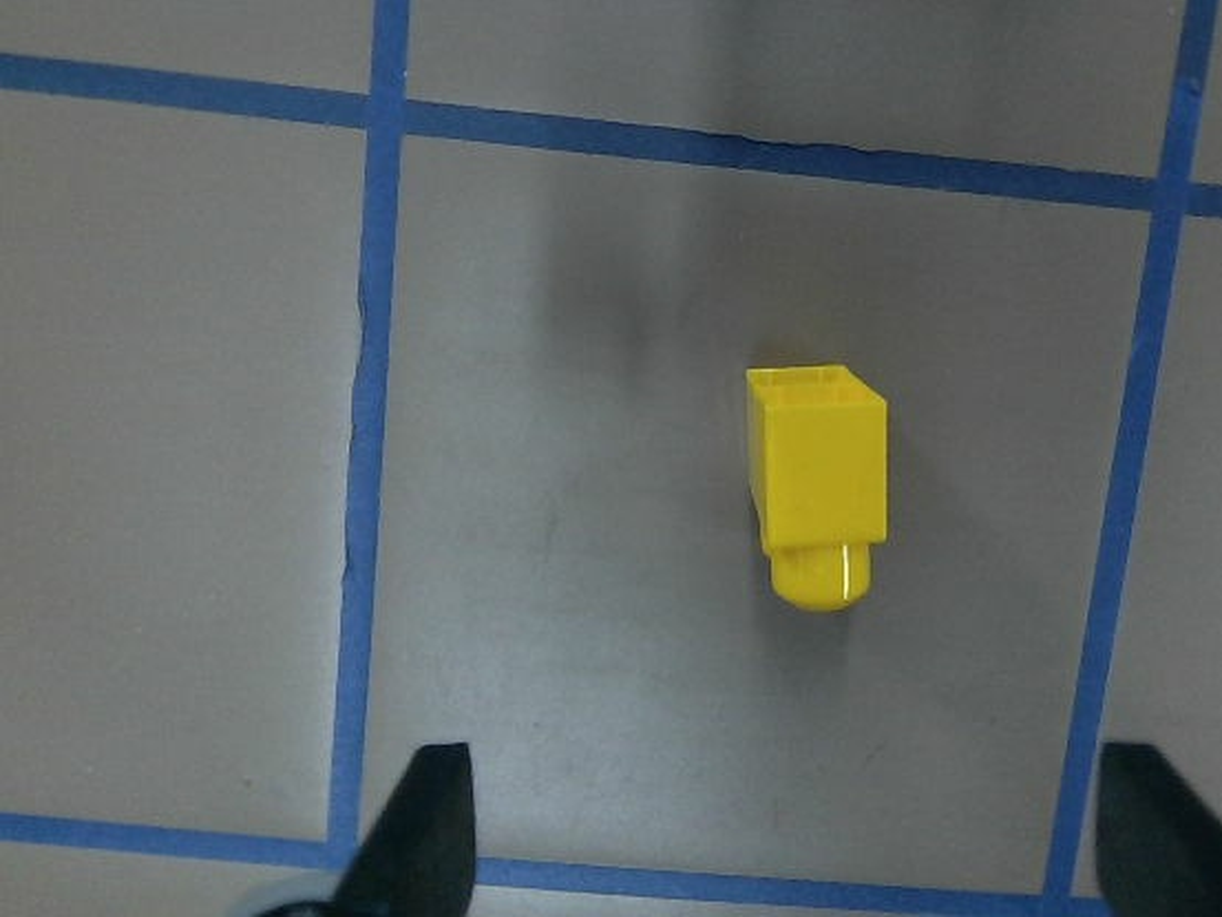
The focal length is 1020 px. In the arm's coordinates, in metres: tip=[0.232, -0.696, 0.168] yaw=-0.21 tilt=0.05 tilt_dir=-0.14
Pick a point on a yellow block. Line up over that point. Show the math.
Yellow block: pixel (818, 478)
Spot straight below the gripper: (731, 516)
Error right in the picture ≈ 0.020 m
Error up in the picture ≈ 0.024 m
Picture right, in the arm's axes = (cos(yaw), sin(yaw)) = (cos(-0.21), sin(-0.21)) = (0.978, -0.208)
Picture up, in the arm's axes = (-sin(yaw), cos(yaw)) = (0.208, 0.978)
Move = error right · picture right + error up · picture up = 0.020 · (0.978, -0.208) + 0.024 · (0.208, 0.978) = (0.025, 0.019) m
Goal = tip + move = (0.232, -0.696) + (0.025, 0.019) = (0.257, -0.677) m
Distance to move = √(0.025² + 0.019²) = 0.031 m
Lined up before the move (within 0.02 m)? 0.031 ≥ 0.02, so no
